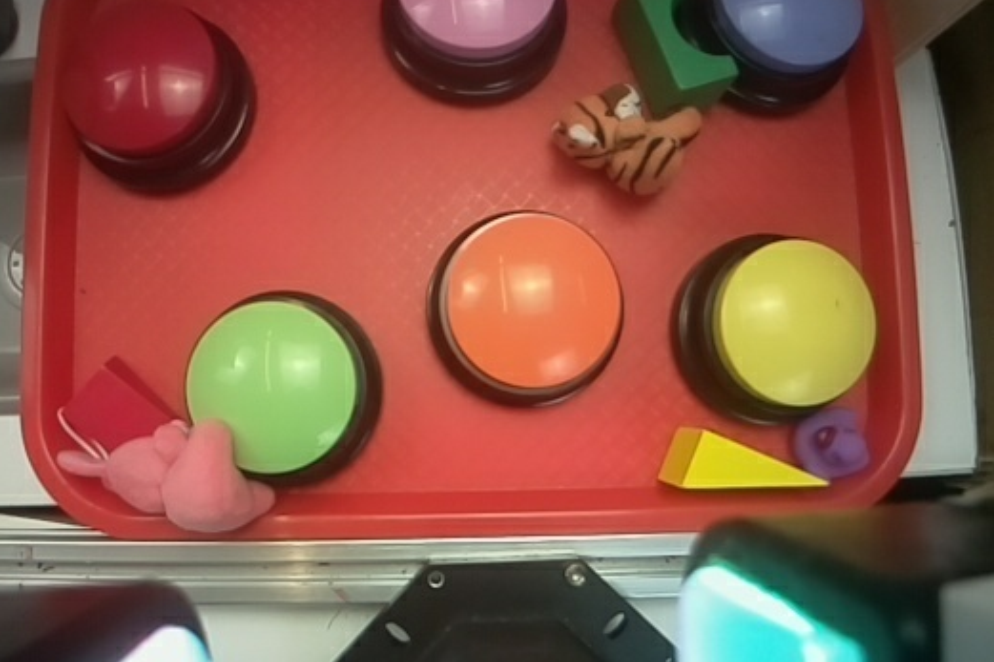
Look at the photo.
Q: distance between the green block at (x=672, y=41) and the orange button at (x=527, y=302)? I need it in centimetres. 13.3 centimetres
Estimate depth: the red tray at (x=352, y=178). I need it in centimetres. 29.6 centimetres
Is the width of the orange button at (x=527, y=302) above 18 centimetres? No
